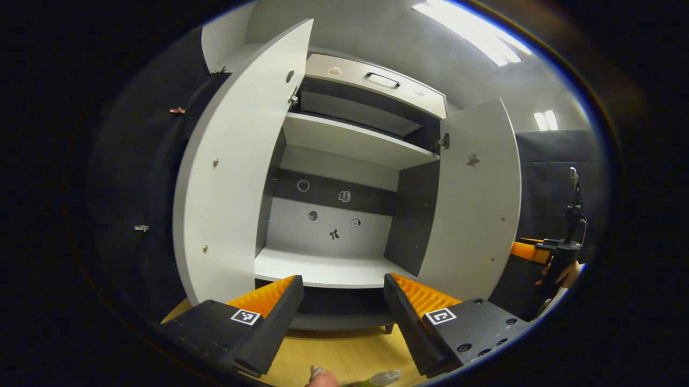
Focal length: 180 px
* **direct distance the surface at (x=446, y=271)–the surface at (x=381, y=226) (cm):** 39.0
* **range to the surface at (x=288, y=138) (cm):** 55.6
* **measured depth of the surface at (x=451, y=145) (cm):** 42.1
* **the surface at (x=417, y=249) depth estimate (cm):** 50.3
